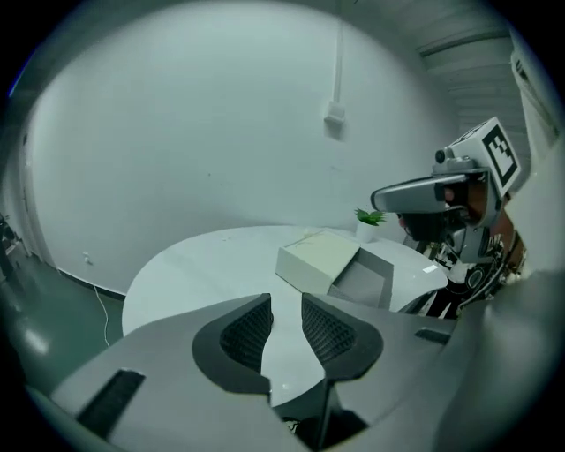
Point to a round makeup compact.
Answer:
I can't find the round makeup compact in this picture.
How far back from the lens is pixel 380,123? No need to be exact. Reply in plain English.
Answer:
Estimated at 562 millimeters.
Point to any box.
Answer:
320,259
How far does pixel 210,234 lie from the point of view of this shot? No need to be exact. Reply in plain English.
Answer:
491 millimeters, roughly.
